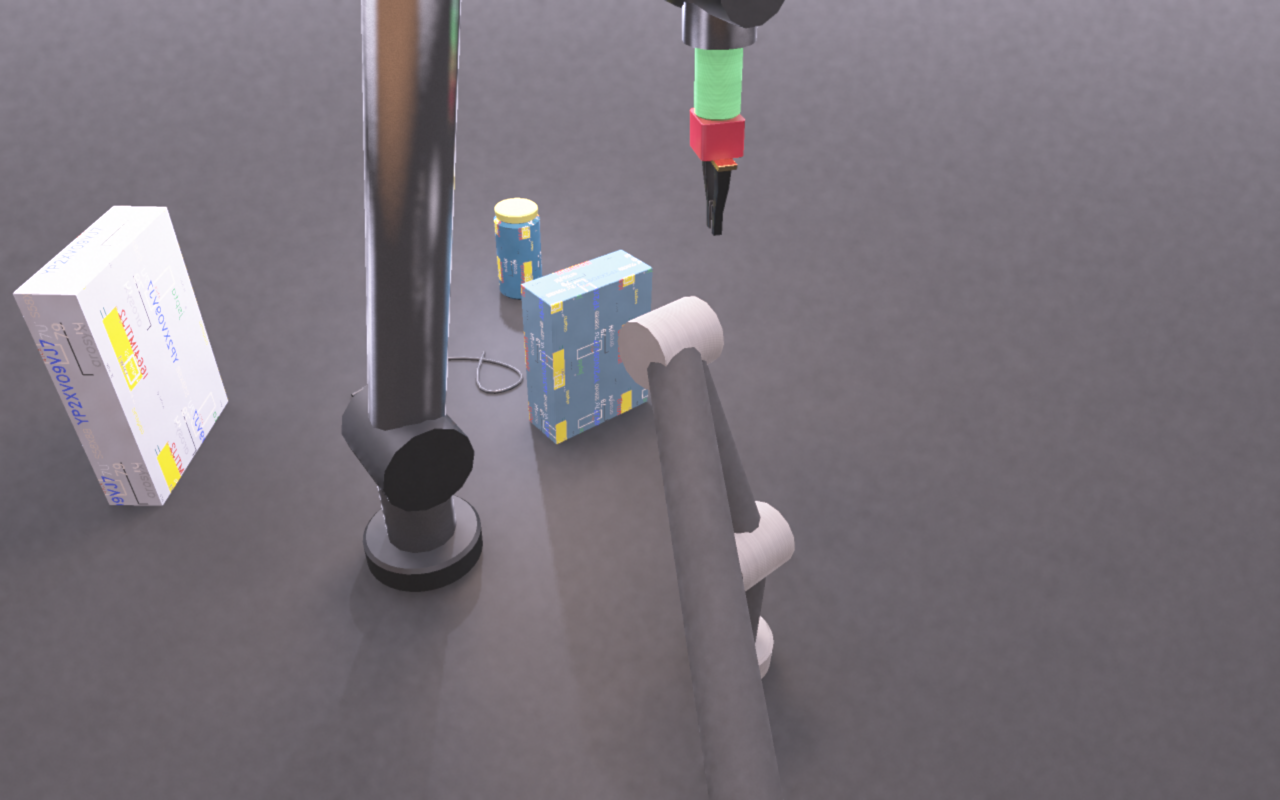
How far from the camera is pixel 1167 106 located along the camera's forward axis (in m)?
2.34

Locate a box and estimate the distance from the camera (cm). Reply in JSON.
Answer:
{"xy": [127, 351], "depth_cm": 93.8}

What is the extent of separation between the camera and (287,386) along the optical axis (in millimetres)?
1211

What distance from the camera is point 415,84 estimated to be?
2.180 feet

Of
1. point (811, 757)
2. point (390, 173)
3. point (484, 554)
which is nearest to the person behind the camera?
point (390, 173)

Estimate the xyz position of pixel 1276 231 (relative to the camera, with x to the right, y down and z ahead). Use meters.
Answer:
(1.252, -0.332, 1.710)

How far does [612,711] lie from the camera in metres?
0.81

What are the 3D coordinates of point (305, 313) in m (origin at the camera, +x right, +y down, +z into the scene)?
(-0.527, -0.136, 1.370)

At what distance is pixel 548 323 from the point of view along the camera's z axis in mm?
1020

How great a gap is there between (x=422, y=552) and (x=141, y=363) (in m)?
0.38

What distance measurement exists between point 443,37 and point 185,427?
2.145 feet

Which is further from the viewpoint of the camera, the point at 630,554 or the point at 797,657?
the point at 630,554

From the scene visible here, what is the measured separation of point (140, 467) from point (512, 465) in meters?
0.42

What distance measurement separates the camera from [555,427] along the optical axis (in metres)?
1.11

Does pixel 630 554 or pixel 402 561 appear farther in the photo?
pixel 630 554

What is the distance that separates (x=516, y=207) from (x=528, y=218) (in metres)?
0.03

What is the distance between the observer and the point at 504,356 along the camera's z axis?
1286 mm

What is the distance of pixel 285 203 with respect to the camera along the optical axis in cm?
169.9
